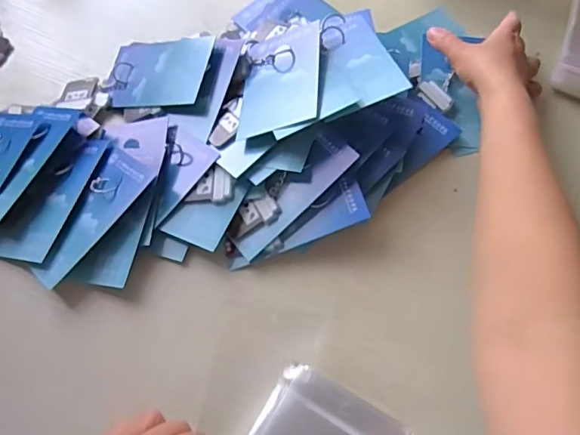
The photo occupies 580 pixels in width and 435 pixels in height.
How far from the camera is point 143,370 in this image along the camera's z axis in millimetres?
421

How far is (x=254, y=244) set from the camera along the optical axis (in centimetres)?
44.8

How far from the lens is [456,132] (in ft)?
1.65

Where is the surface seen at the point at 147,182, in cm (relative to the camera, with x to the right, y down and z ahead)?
(-12.9, -3.2, 45.5)

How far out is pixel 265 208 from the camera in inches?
17.81

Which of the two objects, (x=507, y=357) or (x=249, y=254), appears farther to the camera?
(x=249, y=254)

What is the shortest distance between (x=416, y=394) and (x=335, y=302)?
0.10 m

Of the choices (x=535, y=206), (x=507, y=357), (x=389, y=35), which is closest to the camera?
(x=507, y=357)

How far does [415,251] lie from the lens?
434mm

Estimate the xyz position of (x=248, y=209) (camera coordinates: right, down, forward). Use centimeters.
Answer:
(-3.7, -0.7, 45.7)

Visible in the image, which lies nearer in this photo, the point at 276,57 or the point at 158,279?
the point at 158,279

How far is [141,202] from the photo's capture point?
0.45m

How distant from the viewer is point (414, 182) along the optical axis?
491mm

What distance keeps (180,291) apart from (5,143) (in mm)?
241

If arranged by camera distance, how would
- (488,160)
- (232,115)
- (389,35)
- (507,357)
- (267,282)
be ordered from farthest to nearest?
1. (389,35)
2. (232,115)
3. (267,282)
4. (488,160)
5. (507,357)

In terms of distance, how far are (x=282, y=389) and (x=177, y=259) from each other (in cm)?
14.8

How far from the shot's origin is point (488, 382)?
0.976 ft

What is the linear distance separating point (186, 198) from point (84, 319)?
138 millimetres

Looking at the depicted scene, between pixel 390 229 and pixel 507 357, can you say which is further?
pixel 390 229

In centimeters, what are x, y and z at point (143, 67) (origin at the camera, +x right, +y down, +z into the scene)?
(-15.7, -16.1, 54.0)

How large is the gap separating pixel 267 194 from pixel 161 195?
99mm

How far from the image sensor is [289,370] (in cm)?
40.3

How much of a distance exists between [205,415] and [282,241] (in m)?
0.16
